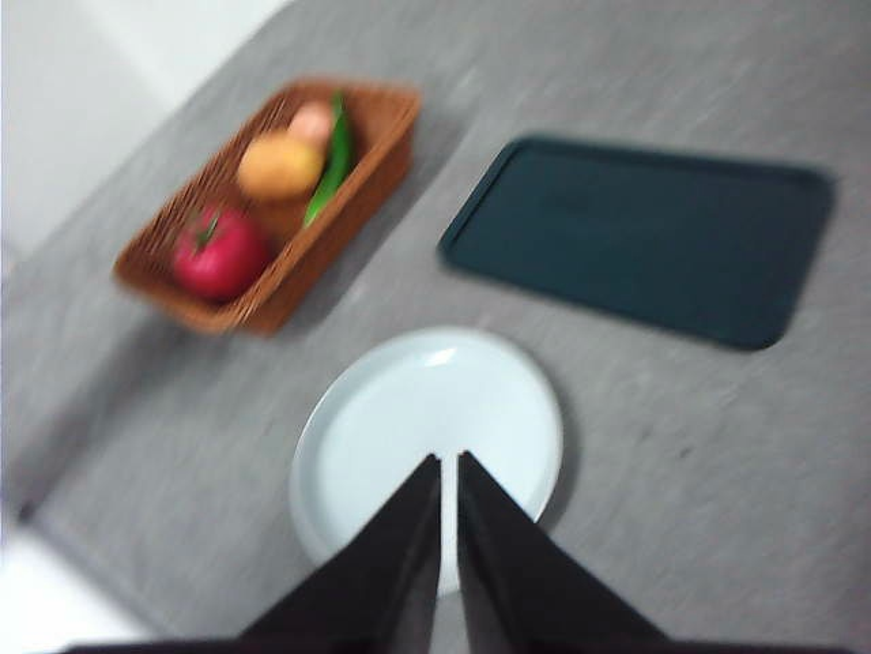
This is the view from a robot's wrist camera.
Input: If the photo were mistakenly rotated 180 degrees and then flipped top-to-bottom, which side of centre would the dark tray near (697, 245) be on, right or left?
Output: Left
Input: From the middle of the image, which direction, right or left, should a sideways sweep go so that it reaches the border having never met the dark tray near (697, 245)?
Output: Left
